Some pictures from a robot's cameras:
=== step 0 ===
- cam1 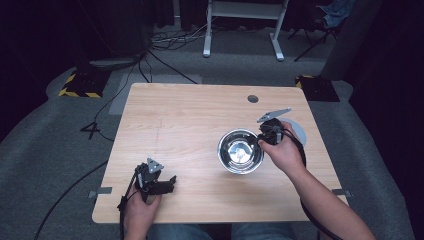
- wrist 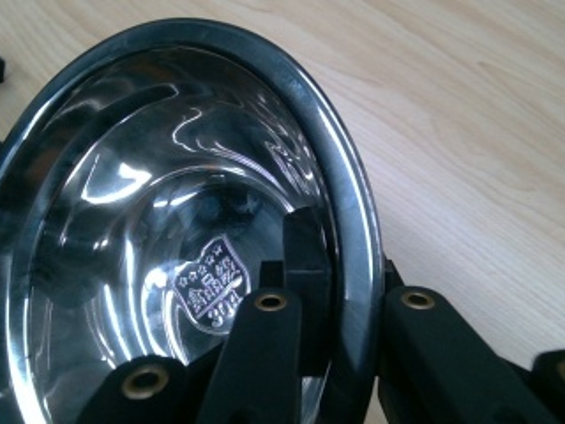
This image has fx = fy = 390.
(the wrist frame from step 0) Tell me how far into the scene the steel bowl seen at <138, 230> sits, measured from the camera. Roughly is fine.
The camera is 0.18 m from the steel bowl seen at <138, 230>.
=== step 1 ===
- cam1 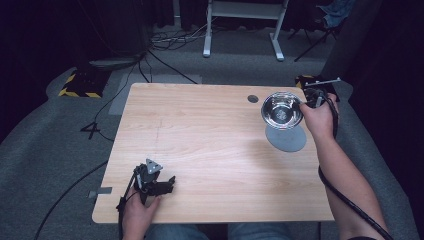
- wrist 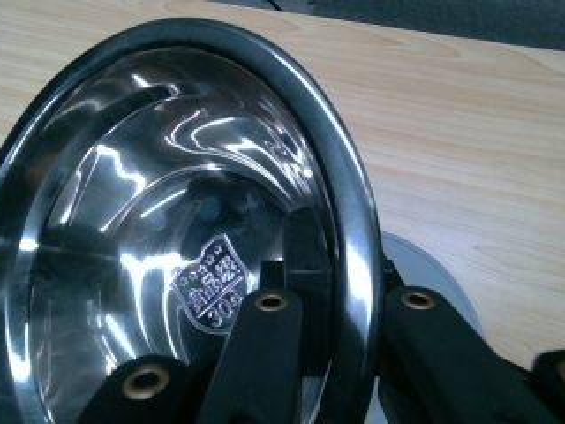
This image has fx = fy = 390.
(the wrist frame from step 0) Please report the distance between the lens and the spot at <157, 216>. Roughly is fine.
Roughly 0.17 m.
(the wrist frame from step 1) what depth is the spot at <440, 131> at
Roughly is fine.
About 0.30 m.
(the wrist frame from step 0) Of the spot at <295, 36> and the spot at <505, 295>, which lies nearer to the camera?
The spot at <505, 295>, it seems.
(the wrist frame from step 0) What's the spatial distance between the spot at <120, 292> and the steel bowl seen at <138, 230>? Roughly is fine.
My estimate is 0.03 m.
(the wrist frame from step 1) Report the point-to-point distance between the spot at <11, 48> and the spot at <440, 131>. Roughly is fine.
Roughly 0.41 m.
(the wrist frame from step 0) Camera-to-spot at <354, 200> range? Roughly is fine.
Maybe 0.08 m.
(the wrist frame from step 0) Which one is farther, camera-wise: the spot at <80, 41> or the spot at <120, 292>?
The spot at <80, 41> sits farther back.
